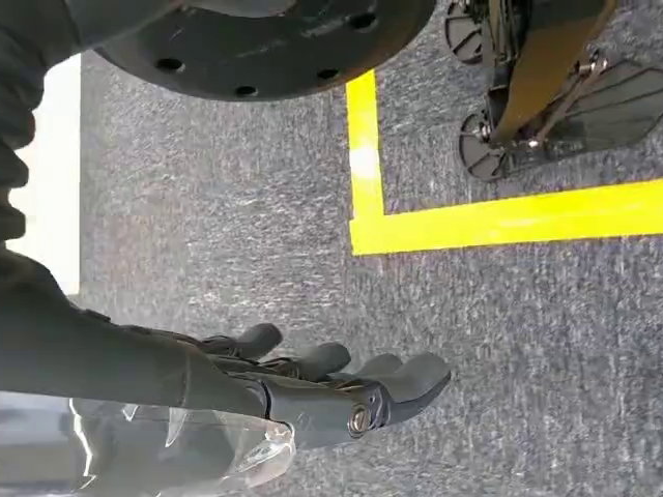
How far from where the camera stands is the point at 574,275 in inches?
19.04

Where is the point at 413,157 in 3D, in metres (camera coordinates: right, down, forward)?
(0.111, -0.123, 0.609)

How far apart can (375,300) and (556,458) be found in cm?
28.4

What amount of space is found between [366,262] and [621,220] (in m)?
0.315

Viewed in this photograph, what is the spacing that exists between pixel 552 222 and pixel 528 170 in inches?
2.60

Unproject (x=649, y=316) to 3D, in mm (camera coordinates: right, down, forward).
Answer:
(314, 67, 442)

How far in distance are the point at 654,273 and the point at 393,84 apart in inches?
15.53

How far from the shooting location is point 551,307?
1.629ft

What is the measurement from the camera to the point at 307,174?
0.724 metres

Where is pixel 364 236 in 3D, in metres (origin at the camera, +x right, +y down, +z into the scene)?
(0.047, -0.017, 0.652)

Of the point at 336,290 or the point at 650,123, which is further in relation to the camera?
the point at 336,290

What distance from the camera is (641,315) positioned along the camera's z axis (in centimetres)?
44.6

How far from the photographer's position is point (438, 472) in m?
0.570

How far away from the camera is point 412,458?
592mm

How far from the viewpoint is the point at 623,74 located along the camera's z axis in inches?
17.86

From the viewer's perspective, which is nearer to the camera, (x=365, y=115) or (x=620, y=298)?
(x=620, y=298)

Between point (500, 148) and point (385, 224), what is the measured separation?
185mm

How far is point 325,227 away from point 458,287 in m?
0.229

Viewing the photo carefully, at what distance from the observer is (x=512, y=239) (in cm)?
52.5

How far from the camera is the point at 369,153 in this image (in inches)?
25.68

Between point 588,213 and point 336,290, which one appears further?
point 336,290
